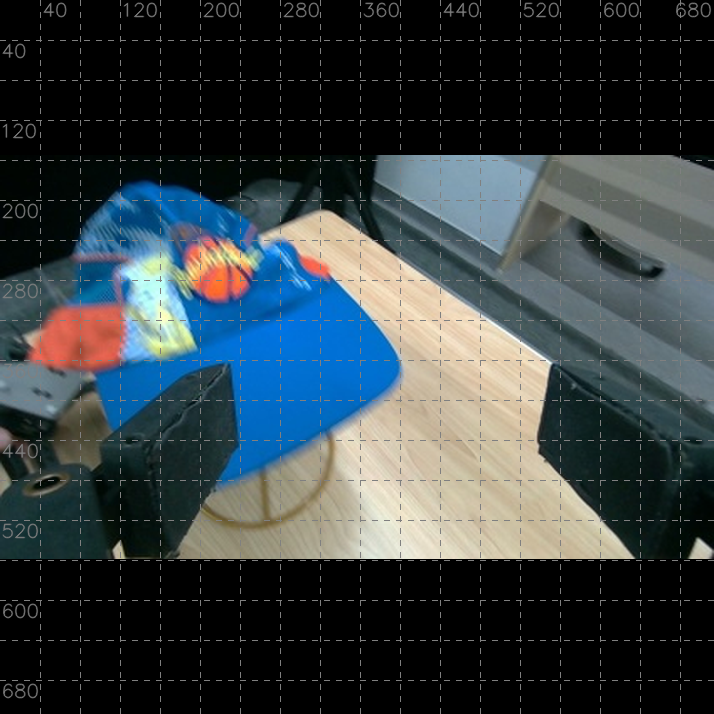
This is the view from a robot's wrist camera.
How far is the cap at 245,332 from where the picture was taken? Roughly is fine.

19 cm

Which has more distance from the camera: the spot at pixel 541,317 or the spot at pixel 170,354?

the spot at pixel 541,317

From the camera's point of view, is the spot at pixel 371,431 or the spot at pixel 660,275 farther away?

the spot at pixel 660,275

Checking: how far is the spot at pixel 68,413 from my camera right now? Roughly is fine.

40 cm

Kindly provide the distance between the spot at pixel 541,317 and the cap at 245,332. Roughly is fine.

147 cm

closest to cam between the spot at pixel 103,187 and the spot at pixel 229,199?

the spot at pixel 103,187

